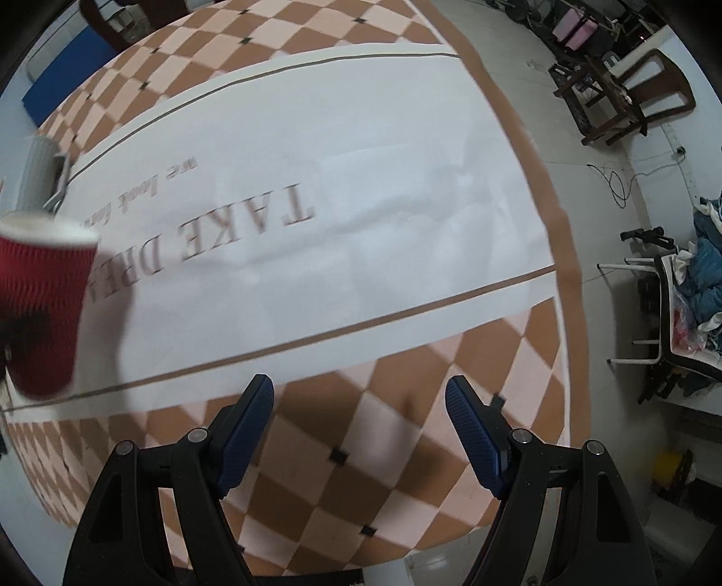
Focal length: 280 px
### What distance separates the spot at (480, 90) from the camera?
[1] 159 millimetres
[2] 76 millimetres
[1]

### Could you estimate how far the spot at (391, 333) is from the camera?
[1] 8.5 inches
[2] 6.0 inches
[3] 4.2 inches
[2]

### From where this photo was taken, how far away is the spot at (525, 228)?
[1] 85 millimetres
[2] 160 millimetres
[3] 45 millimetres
[2]

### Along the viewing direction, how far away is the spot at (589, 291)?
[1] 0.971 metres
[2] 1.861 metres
[1]

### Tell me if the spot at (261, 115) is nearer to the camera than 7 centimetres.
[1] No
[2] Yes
[1]

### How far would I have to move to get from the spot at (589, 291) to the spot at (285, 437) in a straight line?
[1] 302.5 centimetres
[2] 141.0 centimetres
[2]

